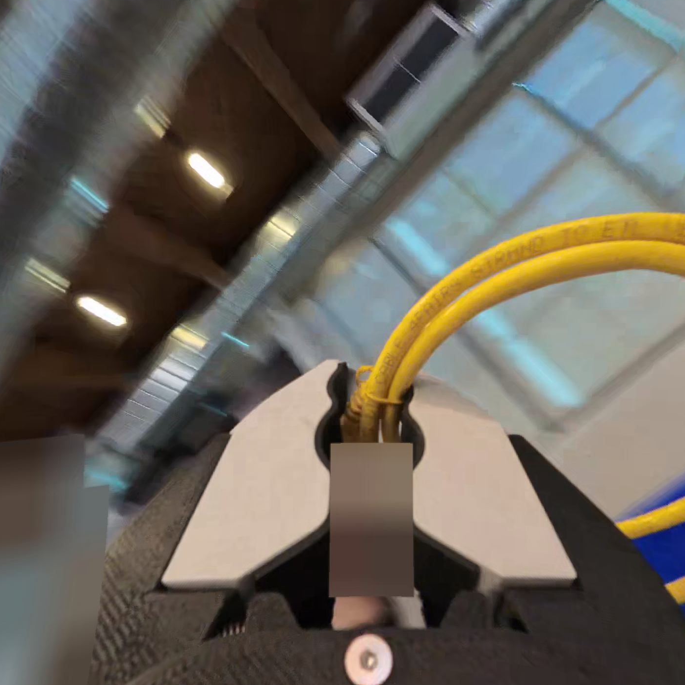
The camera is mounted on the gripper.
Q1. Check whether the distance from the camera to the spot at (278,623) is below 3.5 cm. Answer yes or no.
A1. no

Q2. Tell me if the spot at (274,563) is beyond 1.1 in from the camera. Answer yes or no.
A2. yes

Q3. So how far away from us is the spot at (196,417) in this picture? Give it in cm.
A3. ~188.7 cm

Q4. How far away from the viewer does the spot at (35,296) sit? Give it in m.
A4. ~1.998 m

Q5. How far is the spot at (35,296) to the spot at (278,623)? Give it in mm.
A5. ~2406 mm

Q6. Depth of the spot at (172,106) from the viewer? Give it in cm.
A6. ~251.6 cm

